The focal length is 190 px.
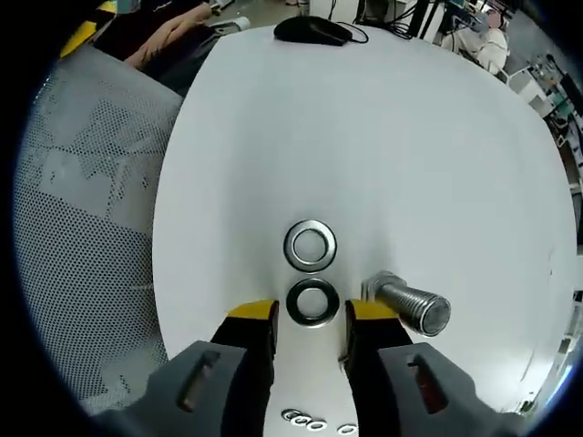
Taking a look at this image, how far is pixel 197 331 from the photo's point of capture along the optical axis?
0.394 ft

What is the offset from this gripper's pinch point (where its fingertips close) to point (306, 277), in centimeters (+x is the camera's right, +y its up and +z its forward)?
(-0.9, 1.4, 0.2)

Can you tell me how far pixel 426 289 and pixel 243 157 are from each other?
18.6cm

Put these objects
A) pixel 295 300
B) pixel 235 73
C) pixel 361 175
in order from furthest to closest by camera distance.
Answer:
1. pixel 235 73
2. pixel 361 175
3. pixel 295 300

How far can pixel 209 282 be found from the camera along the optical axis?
12.9cm

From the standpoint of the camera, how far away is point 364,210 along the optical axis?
0.454 feet

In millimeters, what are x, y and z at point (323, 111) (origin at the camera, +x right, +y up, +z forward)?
(19, 98, 159)

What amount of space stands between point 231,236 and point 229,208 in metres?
0.022

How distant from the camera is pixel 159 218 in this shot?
0.463ft

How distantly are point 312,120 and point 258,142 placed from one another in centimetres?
5.2

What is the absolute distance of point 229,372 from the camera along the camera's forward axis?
0.152 ft

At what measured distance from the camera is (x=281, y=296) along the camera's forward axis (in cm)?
12.7

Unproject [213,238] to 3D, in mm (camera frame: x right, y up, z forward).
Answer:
(-69, -17, 136)

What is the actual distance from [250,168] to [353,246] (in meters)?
0.100

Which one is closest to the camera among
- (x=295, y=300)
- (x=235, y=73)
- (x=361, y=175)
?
(x=295, y=300)

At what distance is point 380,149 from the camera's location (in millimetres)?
149

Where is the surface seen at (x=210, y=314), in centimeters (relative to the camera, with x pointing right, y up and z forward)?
(-7.3, -7.6, 12.4)

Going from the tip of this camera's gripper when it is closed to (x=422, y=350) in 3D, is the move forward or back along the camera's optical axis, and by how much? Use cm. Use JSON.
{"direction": "back", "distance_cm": 7.9}

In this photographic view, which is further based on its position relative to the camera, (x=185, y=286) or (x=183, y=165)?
(x=183, y=165)

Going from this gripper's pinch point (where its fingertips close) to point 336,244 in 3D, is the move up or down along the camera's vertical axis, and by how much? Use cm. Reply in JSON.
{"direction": "up", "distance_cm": 3.6}

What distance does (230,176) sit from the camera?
0.482 feet

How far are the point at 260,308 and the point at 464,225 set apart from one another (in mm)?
182

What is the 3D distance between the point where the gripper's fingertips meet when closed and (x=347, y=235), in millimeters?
47

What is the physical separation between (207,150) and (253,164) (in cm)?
5.2

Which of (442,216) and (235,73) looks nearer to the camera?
(442,216)

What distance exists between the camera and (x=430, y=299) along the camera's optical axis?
63 millimetres

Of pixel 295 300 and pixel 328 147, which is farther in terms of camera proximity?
pixel 328 147
